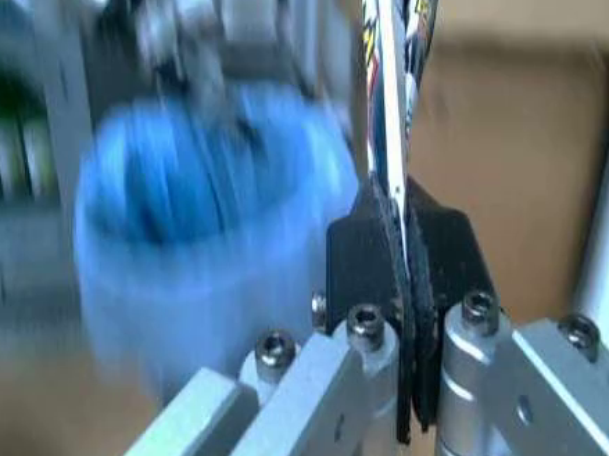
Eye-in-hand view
Tell me the distance between the camera and point (501, 262). Maybe 68.4 cm.
How far does the camera sit from point (483, 126)? 62.7 cm.
Point (558, 173) from point (523, 251), distance? The distance is about 10.3 cm.
What's the depth of point (608, 31) in this frame? 54.5 cm, roughly.
